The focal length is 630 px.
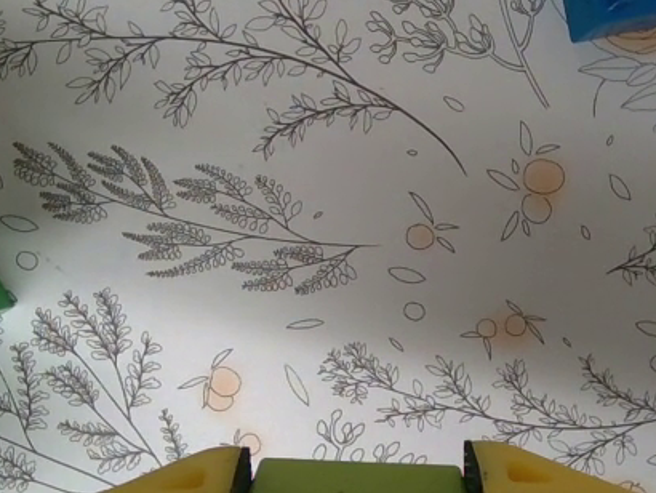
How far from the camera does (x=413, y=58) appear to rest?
0.189 m

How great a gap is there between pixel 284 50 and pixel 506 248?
0.298 feet

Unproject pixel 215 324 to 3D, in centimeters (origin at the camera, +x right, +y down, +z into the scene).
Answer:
(-3.4, 2.3, 19.0)

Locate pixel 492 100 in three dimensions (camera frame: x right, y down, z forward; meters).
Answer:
(0.050, -0.045, 0.190)

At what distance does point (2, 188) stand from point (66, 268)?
0.030 meters

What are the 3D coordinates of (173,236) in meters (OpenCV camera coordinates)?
(-0.046, -0.003, 0.189)

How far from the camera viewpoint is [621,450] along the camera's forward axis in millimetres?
193

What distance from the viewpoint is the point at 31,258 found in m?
0.188

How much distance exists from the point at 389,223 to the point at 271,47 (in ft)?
0.210

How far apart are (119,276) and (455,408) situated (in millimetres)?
110

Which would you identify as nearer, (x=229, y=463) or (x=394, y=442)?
(x=229, y=463)

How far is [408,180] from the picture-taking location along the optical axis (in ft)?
0.623

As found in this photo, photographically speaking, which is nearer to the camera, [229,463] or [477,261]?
[229,463]

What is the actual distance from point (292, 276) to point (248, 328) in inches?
0.81

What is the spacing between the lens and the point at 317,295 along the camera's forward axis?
190mm

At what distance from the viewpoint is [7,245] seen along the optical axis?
0.188 metres

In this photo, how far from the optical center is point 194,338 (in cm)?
19.0

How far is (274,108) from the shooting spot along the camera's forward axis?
189 millimetres

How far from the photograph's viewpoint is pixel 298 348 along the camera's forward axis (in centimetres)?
19.0

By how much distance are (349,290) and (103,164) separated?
0.272ft
